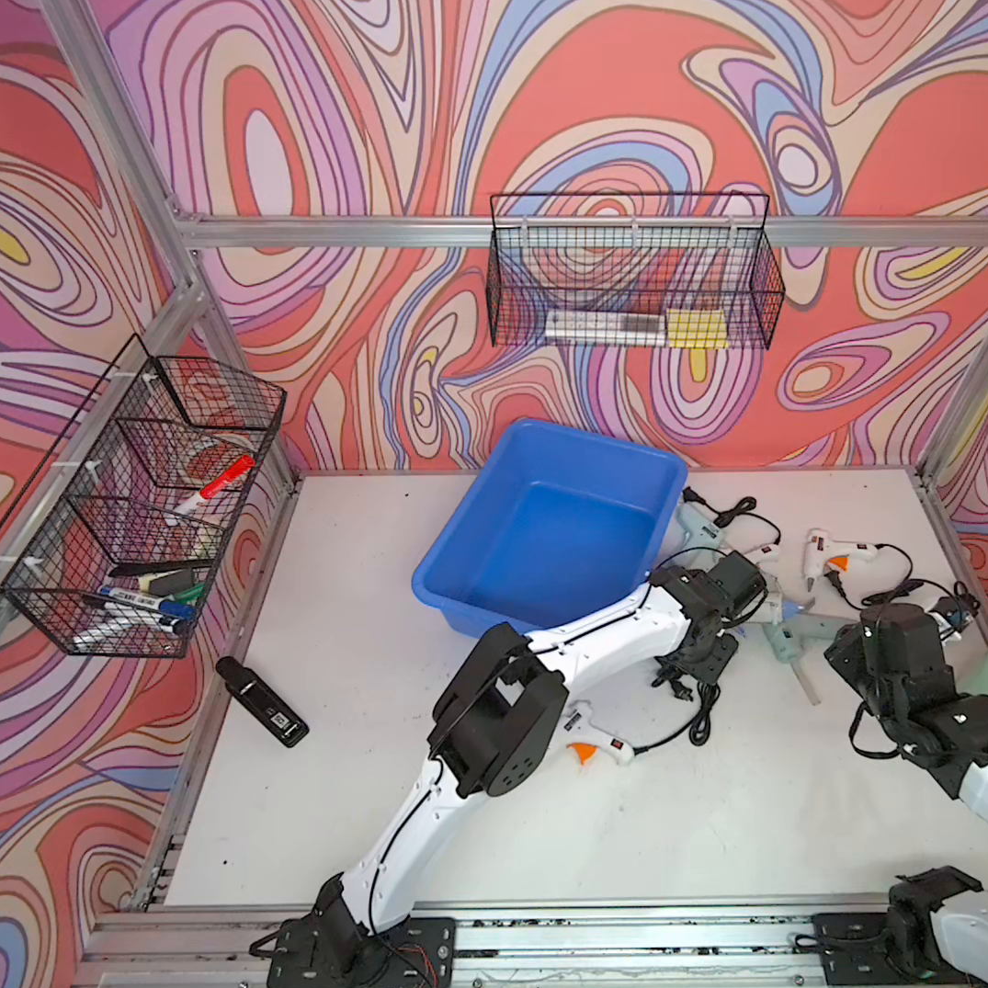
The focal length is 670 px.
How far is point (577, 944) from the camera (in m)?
0.765
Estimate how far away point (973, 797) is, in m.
0.542
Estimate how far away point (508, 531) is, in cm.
113.2
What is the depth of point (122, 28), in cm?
74.4
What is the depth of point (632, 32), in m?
0.772
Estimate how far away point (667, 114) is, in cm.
83.5
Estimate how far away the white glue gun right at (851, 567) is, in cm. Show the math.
Endpoints: (802, 555), (900, 579)
Physical size ≈ 16.0 cm
Apparent size = √((900 - 802)² + (579 - 555)²) = 101 px
Depth = focal length × physical size / apparent size = 670 × 16.0 / 101 = 106.1 cm
